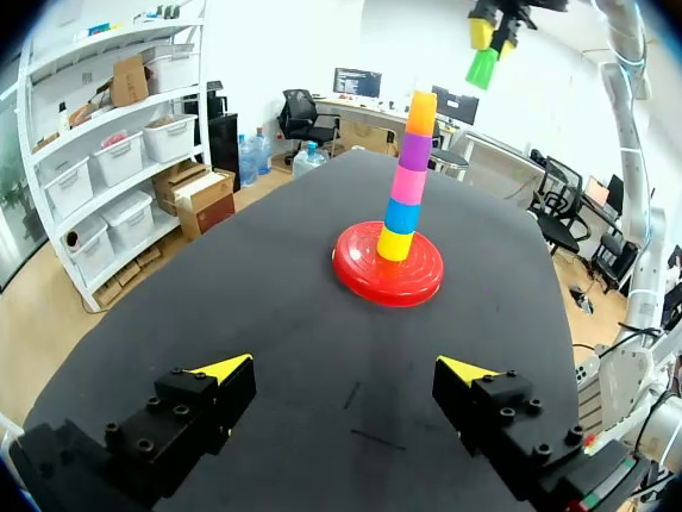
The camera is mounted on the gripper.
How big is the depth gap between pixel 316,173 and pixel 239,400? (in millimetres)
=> Around 586 mm
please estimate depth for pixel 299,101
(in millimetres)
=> Around 2312 mm
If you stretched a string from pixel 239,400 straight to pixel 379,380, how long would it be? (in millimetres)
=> Around 193 mm
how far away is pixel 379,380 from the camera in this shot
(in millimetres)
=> Around 241 mm
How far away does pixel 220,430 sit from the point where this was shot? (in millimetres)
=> Around 63 mm
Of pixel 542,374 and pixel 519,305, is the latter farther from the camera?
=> Yes
